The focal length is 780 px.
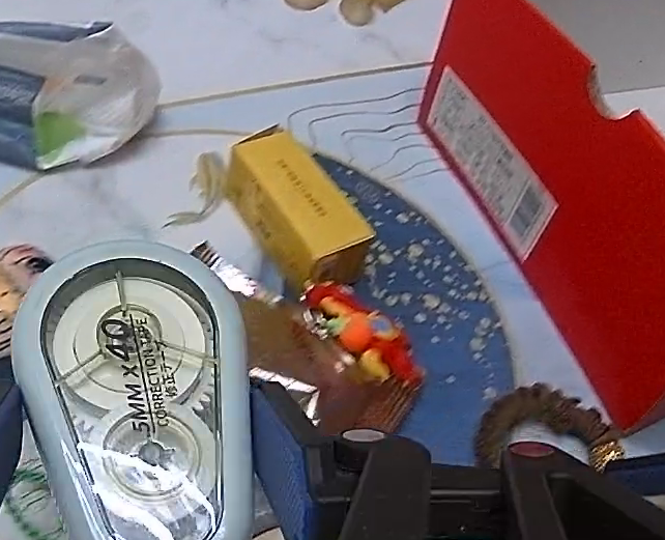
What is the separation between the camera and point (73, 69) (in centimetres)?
32.0

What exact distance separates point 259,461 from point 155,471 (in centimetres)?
1.9

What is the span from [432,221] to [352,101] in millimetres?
92

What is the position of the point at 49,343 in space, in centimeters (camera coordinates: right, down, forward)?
(-5.6, 1.5, 14.6)

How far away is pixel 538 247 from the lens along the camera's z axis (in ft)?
1.17

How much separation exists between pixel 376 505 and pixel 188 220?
27.4 centimetres

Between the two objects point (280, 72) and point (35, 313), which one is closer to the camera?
point (35, 313)

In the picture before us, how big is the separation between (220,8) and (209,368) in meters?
0.37

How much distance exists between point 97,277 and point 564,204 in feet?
0.78

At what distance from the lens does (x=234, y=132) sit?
1.291ft

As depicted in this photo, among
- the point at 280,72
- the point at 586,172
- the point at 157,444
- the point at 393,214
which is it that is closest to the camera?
the point at 157,444

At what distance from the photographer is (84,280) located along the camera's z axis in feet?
0.51

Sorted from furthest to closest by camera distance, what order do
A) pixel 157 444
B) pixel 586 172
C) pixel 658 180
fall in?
1. pixel 586 172
2. pixel 658 180
3. pixel 157 444

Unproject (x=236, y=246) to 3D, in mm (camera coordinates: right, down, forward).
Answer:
(-43, -11, 345)

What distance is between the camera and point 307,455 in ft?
0.38

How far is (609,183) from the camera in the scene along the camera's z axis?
307 millimetres

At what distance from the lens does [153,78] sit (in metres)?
0.36

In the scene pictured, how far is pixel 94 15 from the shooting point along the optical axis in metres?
0.44

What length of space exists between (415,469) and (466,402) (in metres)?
0.23

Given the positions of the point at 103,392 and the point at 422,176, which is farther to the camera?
the point at 422,176

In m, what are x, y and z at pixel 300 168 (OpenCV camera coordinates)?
(-0.013, -0.044, 0.339)

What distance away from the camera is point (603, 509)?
8.9cm
